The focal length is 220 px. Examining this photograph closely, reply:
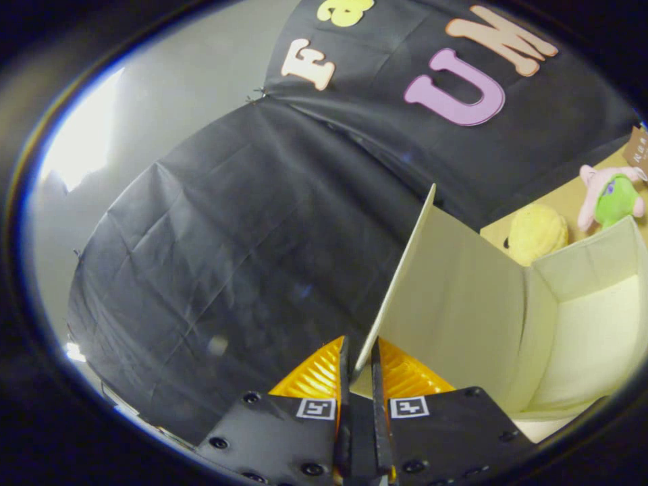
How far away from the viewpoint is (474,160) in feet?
2.019

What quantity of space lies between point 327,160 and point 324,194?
196mm

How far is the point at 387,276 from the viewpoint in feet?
2.237

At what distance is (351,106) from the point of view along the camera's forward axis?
76.1cm

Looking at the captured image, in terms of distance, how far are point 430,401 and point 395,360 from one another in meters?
0.047

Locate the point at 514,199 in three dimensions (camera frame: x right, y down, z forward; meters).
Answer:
(0.703, -0.205, 0.593)

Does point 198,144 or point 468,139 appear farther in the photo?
point 198,144

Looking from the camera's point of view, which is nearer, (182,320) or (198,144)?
(182,320)

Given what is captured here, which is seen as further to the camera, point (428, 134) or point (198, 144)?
point (198, 144)

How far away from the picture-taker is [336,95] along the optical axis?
753 millimetres

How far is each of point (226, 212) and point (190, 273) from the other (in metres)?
0.250

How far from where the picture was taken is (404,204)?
0.794m

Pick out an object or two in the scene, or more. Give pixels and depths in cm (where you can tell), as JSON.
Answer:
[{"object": "pink-green toy", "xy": [610, 196]}, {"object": "open box", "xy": [600, 318]}, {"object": "lid", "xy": [459, 297]}, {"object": "yellow plush", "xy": [535, 233], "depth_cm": 31.2}]

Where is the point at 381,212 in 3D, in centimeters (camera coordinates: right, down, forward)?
(20.8, -13.2, 79.3)

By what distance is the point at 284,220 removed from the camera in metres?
0.698

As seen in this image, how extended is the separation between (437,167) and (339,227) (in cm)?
47.9

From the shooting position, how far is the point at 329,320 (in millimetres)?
592

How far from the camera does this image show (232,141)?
797 millimetres
